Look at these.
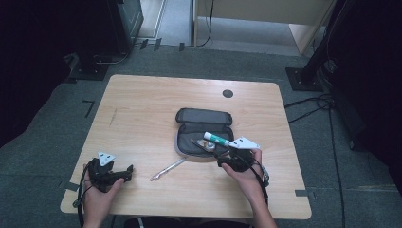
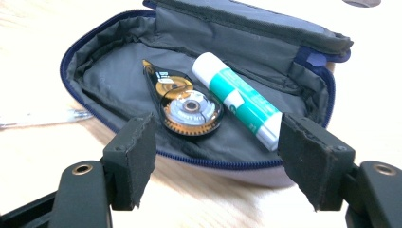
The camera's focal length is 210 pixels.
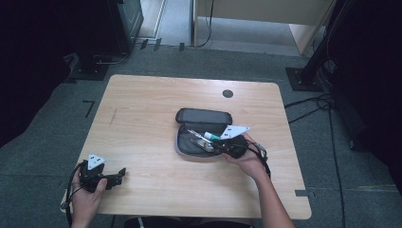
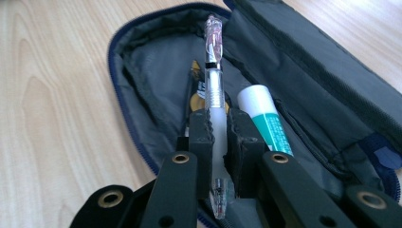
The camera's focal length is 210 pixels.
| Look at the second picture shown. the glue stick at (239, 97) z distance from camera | 0.155m |
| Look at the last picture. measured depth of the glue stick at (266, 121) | 0.142m |
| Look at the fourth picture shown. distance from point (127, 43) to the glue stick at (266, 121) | 0.131m |
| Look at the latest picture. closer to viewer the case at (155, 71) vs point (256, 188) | point (256, 188) |
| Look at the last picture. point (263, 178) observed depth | 0.069m |
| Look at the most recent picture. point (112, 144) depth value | 0.160m |
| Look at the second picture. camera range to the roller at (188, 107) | 0.157m |
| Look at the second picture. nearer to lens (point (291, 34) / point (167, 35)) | point (291, 34) |
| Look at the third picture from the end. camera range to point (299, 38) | 0.158m |
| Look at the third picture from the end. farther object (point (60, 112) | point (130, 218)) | point (60, 112) |
